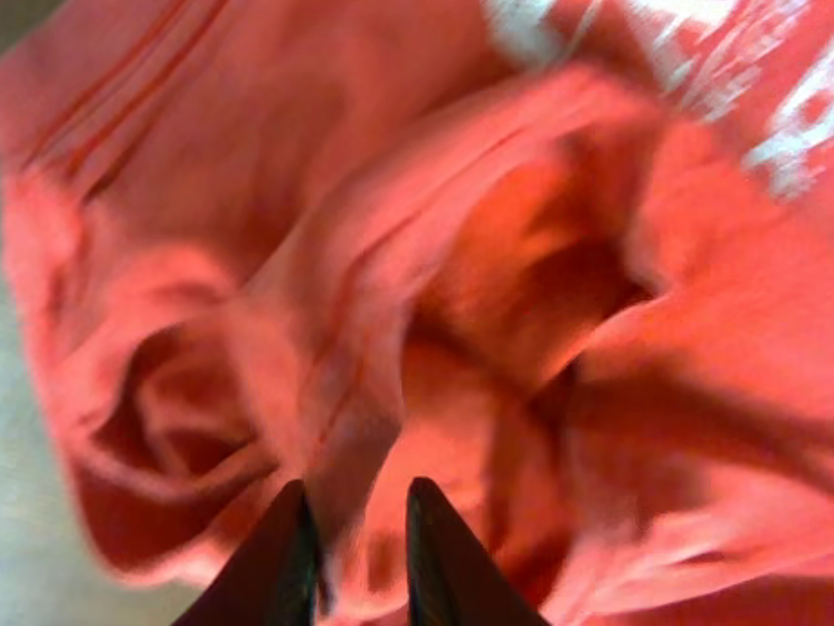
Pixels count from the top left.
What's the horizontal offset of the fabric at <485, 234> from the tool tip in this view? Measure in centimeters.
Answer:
Close to 3 cm to the right.
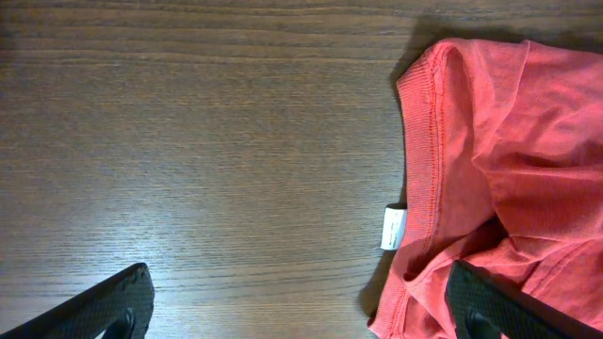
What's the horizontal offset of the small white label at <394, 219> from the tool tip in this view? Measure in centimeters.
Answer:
Close to 6 cm to the right.
